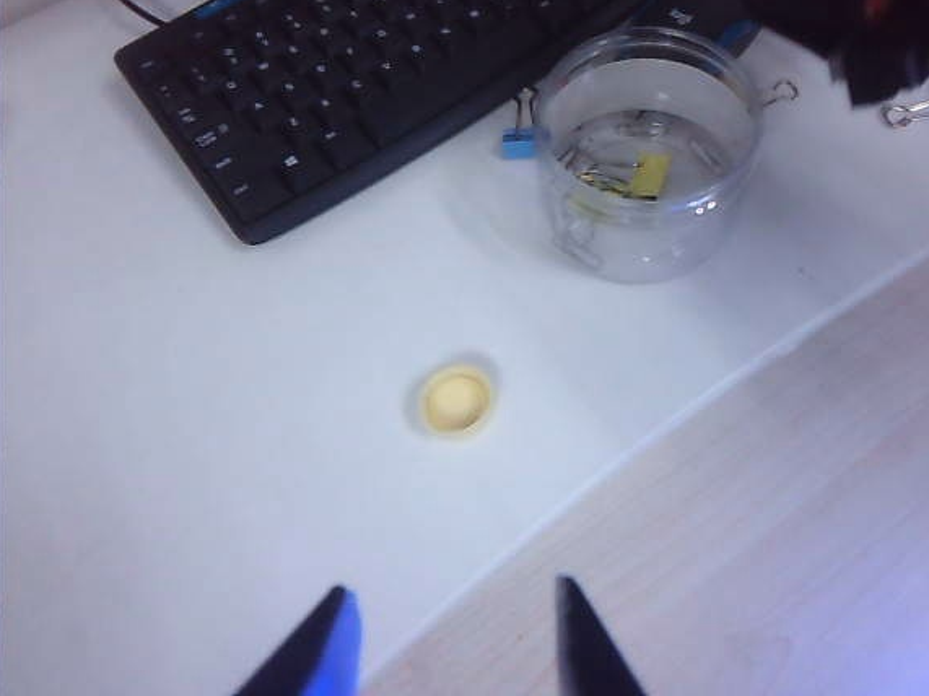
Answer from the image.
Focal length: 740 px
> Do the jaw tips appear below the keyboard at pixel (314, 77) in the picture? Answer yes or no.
Yes
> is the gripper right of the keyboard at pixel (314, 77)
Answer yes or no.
Yes
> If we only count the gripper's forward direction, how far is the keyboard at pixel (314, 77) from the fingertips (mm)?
337 millimetres
